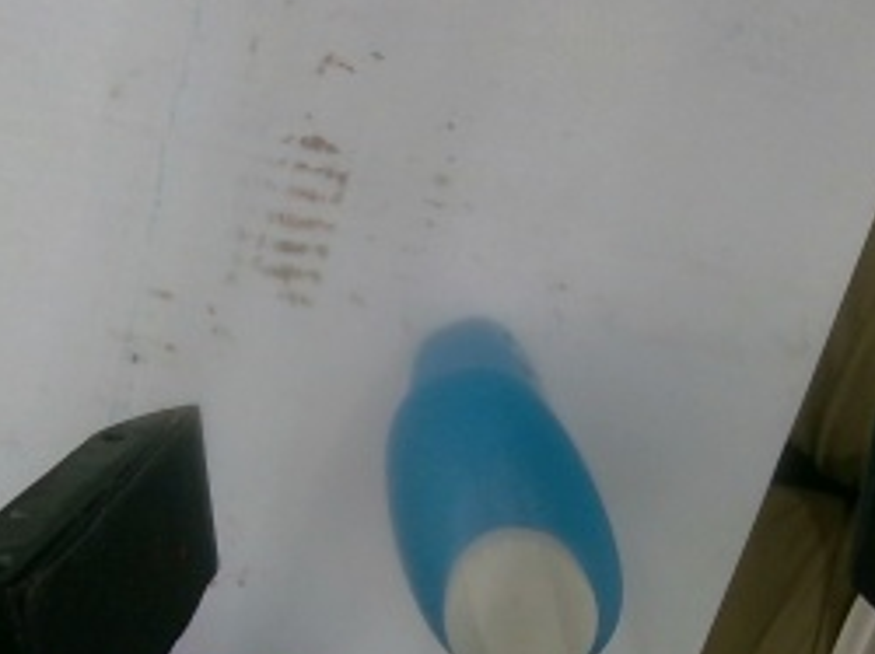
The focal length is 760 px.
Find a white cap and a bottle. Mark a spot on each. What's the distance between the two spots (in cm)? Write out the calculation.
White cap: at (519, 592), depth ≈ 15.4 cm
Bottle: at (502, 536), depth ≈ 16.6 cm
Gap across the image ≈ 0.9 cm
Depth gap = 16.6 - 15.4 = 1.2 cm
Distance = √(gap across the image² + depth gap²) = √(0.9² + 1.2²) = 1.5 cm
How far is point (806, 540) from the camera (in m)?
0.469
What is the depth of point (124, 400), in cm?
34.2
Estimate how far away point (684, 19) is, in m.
0.312
